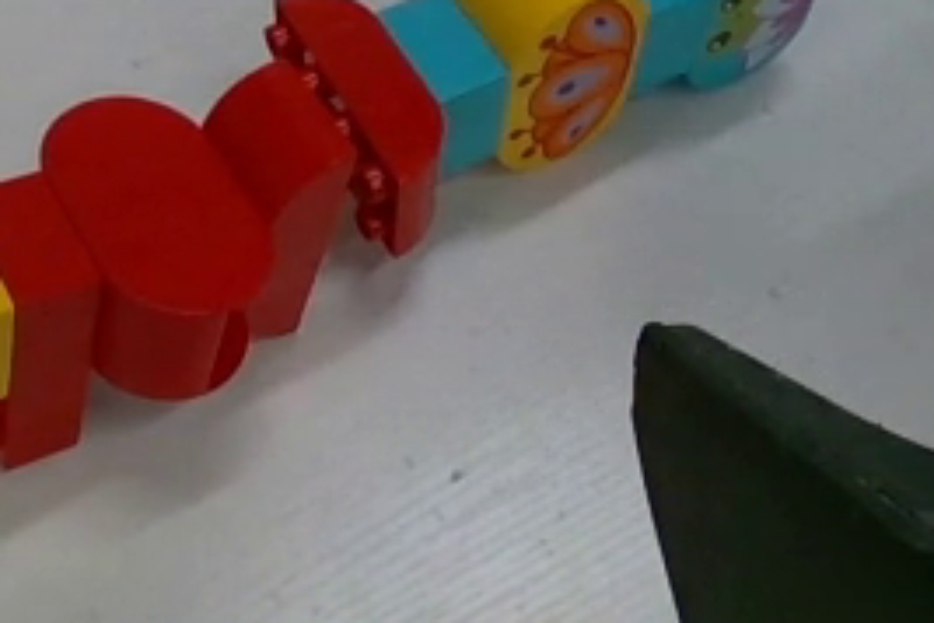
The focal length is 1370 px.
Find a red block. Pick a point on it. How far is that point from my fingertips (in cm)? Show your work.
Where the fingertips would meet: pixel (215, 354), depth ~ 14.9 cm
Red block: pixel (278, 134), depth ~ 29.6 cm
Ahead = object depth - fingertip depth = 29.6 - 14.9 = 14.7 cm
Right of the fingertips ~ 0.8 cm
Down from the fingertips ~ -3.1 cm
Straight-line distance = sqrt(ahead**2 + right**2 + down**2) = sqrt(14.7**2 + 0.8**2 + (-3.1)**2) = 15.0 cm
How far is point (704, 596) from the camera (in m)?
0.127
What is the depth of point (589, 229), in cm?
34.7
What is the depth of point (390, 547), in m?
0.302
